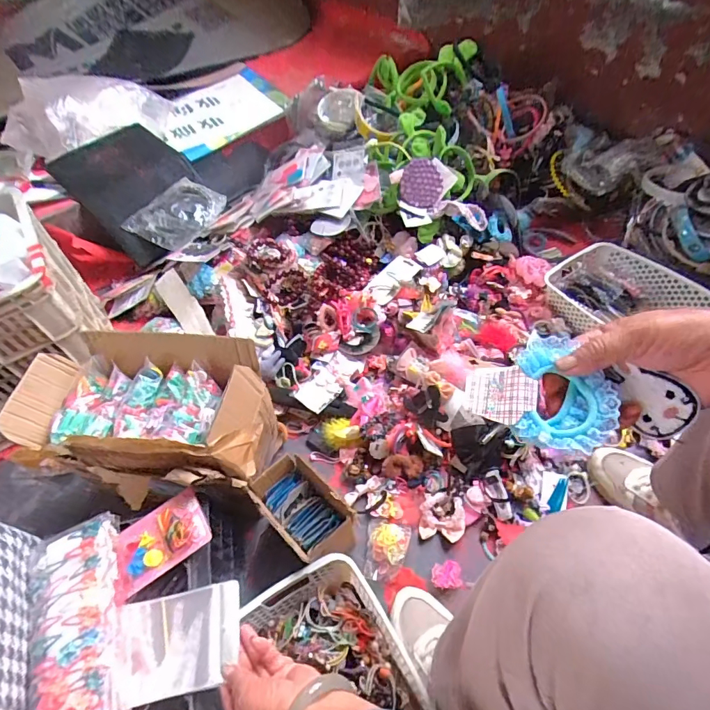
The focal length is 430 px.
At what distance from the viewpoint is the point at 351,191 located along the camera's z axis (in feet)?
3.338

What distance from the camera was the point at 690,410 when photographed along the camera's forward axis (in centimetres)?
29.0

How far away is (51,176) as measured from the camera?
1121 mm

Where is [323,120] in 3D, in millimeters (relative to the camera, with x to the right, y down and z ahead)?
(-92, -681, 1243)

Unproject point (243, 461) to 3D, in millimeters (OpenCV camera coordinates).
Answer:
(-147, 140, 565)

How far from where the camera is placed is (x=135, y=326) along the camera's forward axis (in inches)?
41.95

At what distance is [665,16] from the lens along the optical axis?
37.67 inches

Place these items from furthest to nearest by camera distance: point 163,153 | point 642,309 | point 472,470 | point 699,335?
point 163,153, point 642,309, point 472,470, point 699,335

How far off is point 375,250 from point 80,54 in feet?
5.134

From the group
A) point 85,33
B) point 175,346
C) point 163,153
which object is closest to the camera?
point 175,346

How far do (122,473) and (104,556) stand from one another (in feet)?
0.419

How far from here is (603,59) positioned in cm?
111.1

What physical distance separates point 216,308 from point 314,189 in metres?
0.378

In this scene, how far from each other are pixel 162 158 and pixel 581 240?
1.135 meters

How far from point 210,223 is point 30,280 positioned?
1.584 feet

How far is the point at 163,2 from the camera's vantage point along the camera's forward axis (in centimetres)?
189.7

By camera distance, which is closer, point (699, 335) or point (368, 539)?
point (699, 335)

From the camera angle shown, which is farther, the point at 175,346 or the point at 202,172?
the point at 202,172

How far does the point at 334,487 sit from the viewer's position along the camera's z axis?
75.2 cm

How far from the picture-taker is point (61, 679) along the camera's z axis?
40.5 centimetres

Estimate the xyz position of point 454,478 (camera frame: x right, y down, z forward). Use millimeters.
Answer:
(167, 209, 724)

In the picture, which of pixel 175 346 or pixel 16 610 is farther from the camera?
pixel 175 346

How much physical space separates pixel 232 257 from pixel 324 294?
9.75 inches
